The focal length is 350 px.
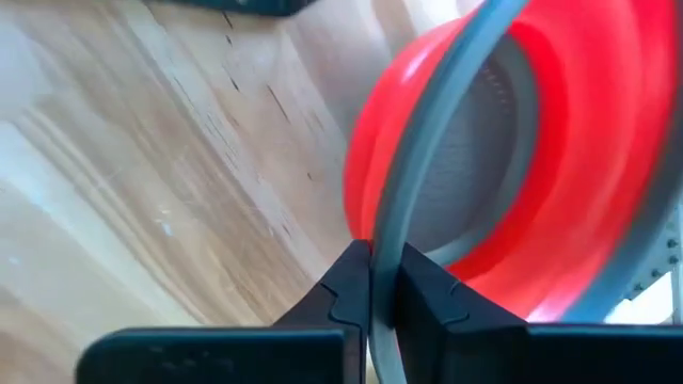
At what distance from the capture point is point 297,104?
16.7 centimetres

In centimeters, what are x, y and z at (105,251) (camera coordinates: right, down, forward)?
(-11.3, 2.7, 15.9)

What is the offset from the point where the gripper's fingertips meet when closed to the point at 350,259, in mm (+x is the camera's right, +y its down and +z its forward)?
(-10, -2, -21)

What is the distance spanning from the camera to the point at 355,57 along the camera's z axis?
0.551ft

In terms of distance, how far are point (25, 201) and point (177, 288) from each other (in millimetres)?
74

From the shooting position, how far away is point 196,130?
0.510 ft

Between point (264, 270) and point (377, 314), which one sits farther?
point (264, 270)

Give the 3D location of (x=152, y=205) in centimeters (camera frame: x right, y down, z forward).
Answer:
(-9.2, 0.5, 15.9)

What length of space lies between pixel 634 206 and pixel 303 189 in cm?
16.0

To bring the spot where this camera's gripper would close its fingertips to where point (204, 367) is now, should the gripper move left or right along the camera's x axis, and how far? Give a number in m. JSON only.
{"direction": "left", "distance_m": 0.026}

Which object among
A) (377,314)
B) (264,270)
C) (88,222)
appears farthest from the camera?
(264,270)

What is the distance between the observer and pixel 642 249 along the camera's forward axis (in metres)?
0.159

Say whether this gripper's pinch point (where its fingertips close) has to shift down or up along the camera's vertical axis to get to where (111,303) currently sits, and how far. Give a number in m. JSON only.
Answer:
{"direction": "down", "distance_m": 0.035}

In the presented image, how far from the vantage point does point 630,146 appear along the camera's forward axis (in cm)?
15.6

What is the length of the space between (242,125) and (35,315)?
12.9 cm

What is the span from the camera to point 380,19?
166 millimetres

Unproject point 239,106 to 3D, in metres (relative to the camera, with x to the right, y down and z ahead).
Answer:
(-0.050, -0.040, 0.158)

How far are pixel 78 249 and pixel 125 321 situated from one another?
4.5 cm

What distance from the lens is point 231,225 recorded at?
6.91 inches

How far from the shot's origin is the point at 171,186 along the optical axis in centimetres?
15.9

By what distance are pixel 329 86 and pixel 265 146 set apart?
0.043 m

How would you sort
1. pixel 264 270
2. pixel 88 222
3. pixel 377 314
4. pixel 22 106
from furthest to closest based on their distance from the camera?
pixel 264 270 → pixel 88 222 → pixel 22 106 → pixel 377 314

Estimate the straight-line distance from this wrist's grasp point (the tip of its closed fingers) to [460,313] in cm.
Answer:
4.9

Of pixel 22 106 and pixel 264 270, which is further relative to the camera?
pixel 264 270

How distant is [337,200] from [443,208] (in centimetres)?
6.2

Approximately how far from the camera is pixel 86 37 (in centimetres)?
13.1
